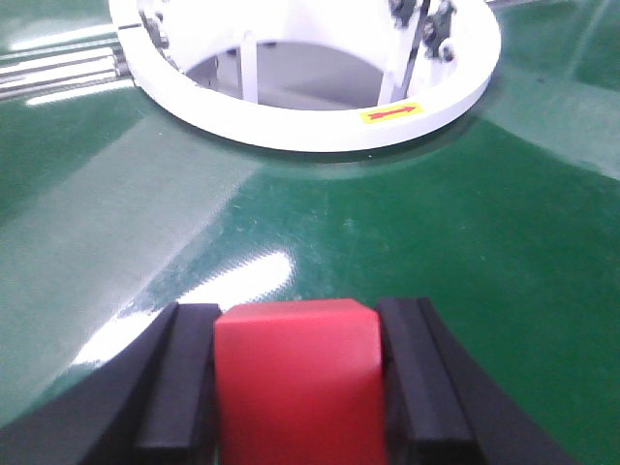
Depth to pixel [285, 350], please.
approximately 9.9 cm

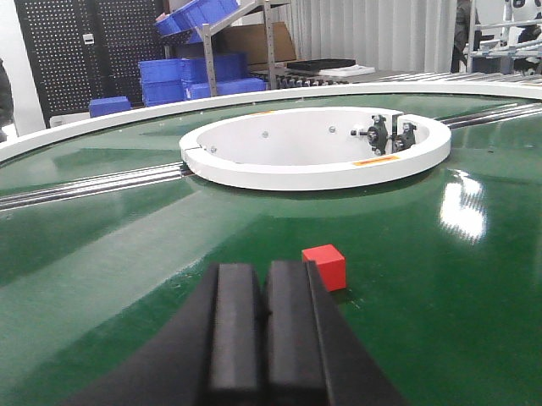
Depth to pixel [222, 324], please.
approximately 9.3 cm

